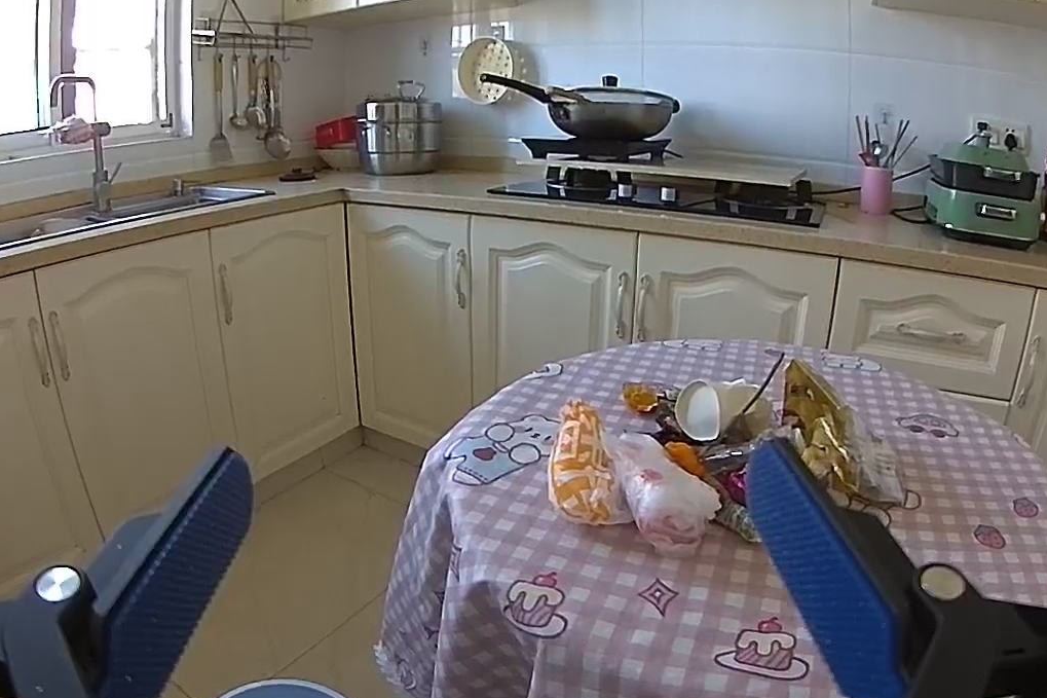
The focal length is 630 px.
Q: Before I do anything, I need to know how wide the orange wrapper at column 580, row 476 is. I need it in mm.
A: approx. 47 millimeters
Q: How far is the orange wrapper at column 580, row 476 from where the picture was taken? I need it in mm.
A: approx. 429 millimeters
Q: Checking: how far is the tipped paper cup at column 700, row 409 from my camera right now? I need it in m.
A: approx. 0.518 meters
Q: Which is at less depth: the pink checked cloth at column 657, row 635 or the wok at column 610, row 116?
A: the pink checked cloth
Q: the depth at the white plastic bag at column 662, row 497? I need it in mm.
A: approx. 390 millimeters
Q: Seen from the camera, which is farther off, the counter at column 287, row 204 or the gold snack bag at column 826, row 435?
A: the counter
